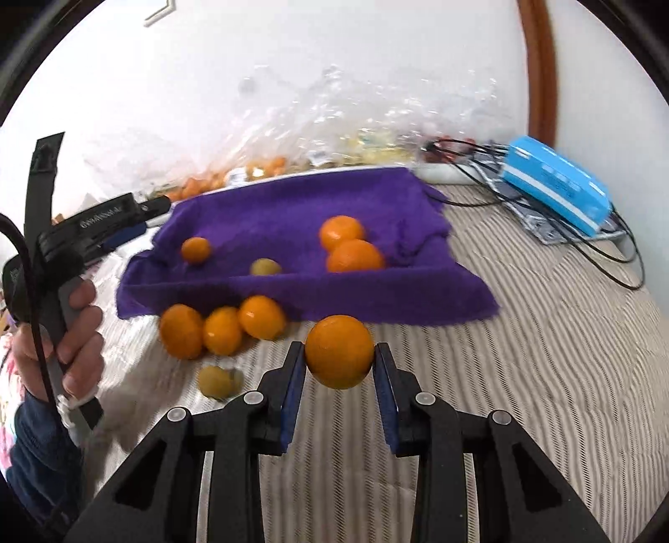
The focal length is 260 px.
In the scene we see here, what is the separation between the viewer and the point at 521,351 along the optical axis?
14.8 centimetres

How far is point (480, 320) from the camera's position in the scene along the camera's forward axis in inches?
6.82

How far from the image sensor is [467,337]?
0.166 metres

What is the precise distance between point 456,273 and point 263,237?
0.216 meters

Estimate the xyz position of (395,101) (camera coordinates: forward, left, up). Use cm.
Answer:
(32.5, -8.8, 29.0)

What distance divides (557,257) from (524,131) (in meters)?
0.438

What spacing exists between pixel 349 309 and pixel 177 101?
22.44 inches

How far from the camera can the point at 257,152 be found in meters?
0.411

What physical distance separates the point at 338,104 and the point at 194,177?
0.331m

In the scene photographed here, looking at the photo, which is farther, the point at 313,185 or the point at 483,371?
the point at 313,185

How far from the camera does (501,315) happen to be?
173mm

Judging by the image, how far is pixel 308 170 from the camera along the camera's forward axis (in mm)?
375

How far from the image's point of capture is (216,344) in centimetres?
17.0

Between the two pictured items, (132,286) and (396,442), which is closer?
(396,442)

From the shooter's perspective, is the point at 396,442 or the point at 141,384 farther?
the point at 141,384

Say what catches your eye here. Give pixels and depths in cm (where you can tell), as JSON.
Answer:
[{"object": "striped blanket", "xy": [523, 355], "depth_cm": 14.5}, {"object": "big orange", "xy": [339, 352], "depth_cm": 10.0}, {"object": "blue box", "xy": [556, 188]}, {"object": "little yellow fruit", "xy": [218, 381], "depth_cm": 15.2}]

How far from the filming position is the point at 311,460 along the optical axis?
0.123 m

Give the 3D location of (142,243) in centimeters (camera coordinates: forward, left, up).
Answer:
(37.2, 36.8, 7.7)
